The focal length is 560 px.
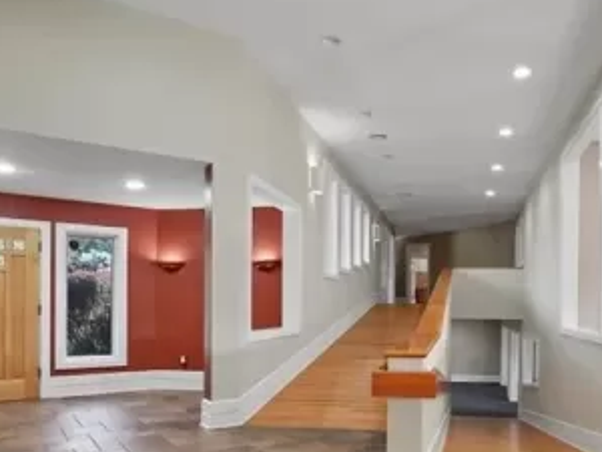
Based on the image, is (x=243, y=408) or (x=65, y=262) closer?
(x=243, y=408)

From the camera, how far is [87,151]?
4873 mm

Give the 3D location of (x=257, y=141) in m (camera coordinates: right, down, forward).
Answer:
(-0.34, -0.73, 5.54)

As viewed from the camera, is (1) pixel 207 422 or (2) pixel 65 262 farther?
(2) pixel 65 262

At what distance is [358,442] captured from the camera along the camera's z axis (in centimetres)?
426

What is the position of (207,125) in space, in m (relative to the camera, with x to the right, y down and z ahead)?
(-0.72, -0.80, 5.12)

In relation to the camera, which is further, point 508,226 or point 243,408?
point 508,226

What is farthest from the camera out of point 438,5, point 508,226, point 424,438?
point 508,226

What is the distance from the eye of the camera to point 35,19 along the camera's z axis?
4509 millimetres

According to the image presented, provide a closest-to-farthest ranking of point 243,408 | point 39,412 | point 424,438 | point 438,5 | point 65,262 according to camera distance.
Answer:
point 424,438 → point 438,5 → point 243,408 → point 39,412 → point 65,262

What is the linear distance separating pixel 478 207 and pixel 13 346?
9599 mm

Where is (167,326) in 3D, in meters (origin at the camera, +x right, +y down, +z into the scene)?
(-1.65, 1.36, 7.46)

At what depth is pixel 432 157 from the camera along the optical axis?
27.4 ft

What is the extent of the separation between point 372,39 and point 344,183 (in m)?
4.27

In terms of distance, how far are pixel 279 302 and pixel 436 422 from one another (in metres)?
3.57

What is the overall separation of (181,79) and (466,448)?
12.5ft

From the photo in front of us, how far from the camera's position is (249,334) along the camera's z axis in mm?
5223

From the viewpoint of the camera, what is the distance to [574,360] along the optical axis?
4.81 m

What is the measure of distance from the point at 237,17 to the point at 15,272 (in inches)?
161

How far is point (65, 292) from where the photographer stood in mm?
7134

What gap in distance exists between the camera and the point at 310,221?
7.04 meters

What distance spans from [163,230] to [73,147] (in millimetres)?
2902

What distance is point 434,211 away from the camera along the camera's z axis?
534 inches
